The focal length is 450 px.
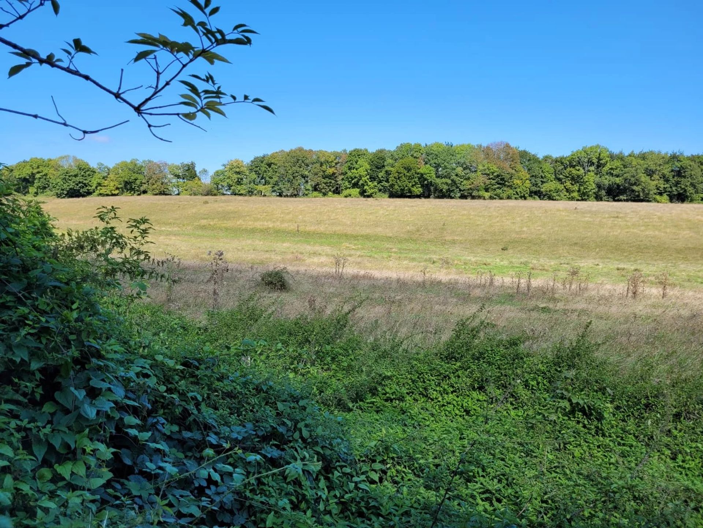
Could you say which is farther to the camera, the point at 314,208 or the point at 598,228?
the point at 314,208

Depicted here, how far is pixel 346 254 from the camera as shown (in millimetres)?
33875

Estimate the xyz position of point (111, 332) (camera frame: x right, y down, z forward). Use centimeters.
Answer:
(-211, 60, 396)

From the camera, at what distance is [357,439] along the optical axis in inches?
204

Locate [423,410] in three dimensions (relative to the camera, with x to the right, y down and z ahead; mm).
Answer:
(1065, 2177, 6695)

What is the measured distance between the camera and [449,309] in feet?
43.3

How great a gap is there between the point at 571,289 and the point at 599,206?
52.6m

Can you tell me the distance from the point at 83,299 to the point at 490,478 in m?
4.49

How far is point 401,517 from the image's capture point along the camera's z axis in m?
4.01

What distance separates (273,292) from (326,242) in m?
28.3

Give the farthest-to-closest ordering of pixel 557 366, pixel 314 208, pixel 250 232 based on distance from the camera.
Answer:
1. pixel 314 208
2. pixel 250 232
3. pixel 557 366

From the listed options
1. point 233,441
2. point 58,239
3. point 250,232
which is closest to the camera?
point 233,441

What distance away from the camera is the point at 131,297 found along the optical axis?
5164 millimetres

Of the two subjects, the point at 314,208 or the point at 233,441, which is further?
the point at 314,208

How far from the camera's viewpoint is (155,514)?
2484 millimetres

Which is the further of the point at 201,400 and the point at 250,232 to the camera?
the point at 250,232

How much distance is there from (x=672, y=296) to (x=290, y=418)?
60.7ft

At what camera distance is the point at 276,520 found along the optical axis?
3240mm

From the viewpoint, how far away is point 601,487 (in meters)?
4.75

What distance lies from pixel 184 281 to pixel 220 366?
39.4ft

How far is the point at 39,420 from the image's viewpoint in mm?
2855

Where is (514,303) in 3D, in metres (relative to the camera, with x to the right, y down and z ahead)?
(5.61, 1.34, 15.52)

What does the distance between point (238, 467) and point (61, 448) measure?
1394 mm
